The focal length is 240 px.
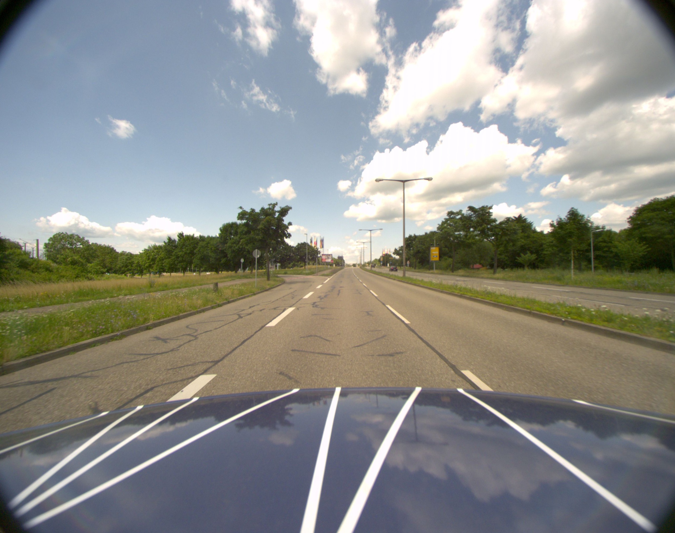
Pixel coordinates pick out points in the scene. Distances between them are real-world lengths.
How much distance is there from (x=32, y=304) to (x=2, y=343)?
8640mm

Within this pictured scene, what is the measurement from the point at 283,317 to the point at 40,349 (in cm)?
536

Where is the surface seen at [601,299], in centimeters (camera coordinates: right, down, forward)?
(1277, 148, 1151)

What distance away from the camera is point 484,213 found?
96.3ft

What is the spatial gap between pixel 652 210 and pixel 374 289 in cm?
3876

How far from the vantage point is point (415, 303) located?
1035cm

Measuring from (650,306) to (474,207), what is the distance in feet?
72.5

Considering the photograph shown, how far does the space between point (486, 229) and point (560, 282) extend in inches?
401

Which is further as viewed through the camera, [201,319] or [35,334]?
[201,319]

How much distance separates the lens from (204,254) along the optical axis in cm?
5773

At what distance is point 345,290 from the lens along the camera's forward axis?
55.3 feet

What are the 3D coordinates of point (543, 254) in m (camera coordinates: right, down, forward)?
(43.17, -3.20, 50.13)

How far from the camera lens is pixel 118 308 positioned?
7.49 meters

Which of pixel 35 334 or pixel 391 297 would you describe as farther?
pixel 391 297

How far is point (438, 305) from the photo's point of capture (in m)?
9.70

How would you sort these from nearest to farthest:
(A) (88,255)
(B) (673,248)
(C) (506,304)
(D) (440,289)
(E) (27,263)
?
(C) (506,304)
(D) (440,289)
(B) (673,248)
(E) (27,263)
(A) (88,255)

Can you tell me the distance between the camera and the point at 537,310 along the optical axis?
22.8 feet

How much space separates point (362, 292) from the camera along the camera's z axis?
14945mm

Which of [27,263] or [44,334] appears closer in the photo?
[44,334]

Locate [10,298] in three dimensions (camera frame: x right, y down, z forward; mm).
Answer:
(-13881, 1234, 10005)

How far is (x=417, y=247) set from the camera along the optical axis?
54.1 meters

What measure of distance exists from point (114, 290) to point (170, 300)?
7749mm

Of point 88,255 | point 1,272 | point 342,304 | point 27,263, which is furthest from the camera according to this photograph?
point 88,255
